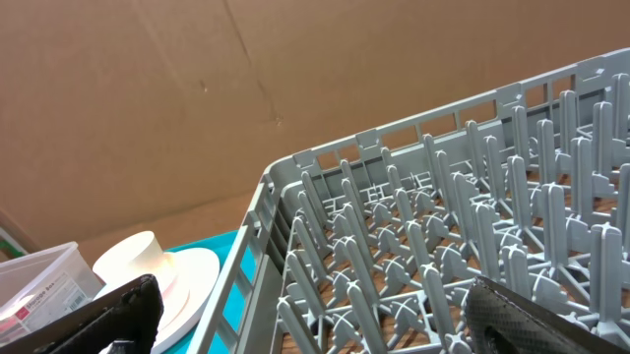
Let me know the depth of the surface at (189, 74). Give it in m. A rough figure will do. -> about 0.57 m
What is the direct line distance between the surface at (189, 74) and the surface at (352, 252), in m? A rough figure will do. -> about 0.46 m
how far between the surface at (98, 269) and the surface at (93, 77)
Give it in m. A rough figure will do. -> about 0.40 m
Looking at this photo, what's the depth of the surface at (98, 269), in m? A rough figure will do. -> about 0.37 m
Which object has the greater depth, the surface at (93, 77) or the surface at (198, 332)? -> the surface at (93, 77)
Tell me the distance between the camera and the surface at (352, 252). Give it in m. A rough figure will do. -> about 0.27 m
Is it the case that the surface at (352, 295) lies farther from the camera than the surface at (217, 162)? -> no
